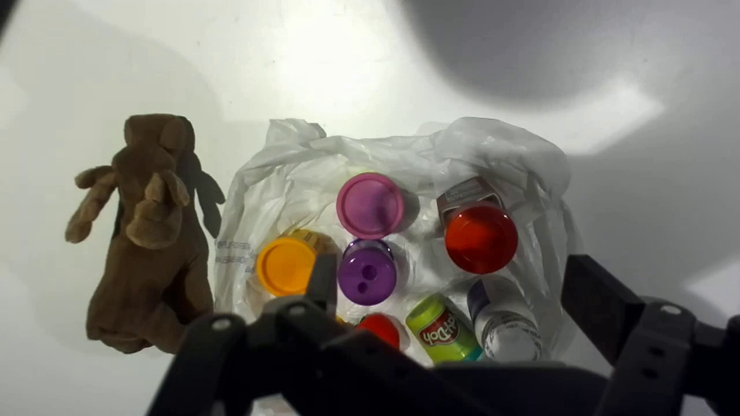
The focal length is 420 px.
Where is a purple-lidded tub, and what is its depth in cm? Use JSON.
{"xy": [370, 205], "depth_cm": 31.6}
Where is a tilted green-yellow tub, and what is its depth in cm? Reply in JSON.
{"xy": [441, 330], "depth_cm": 34.7}
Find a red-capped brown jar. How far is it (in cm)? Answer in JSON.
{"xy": [481, 239], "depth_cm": 25.4}
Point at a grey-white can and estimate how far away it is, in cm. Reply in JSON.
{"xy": [512, 338], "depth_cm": 29.3}
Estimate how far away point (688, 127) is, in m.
0.329
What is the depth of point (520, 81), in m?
0.335
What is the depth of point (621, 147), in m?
0.338
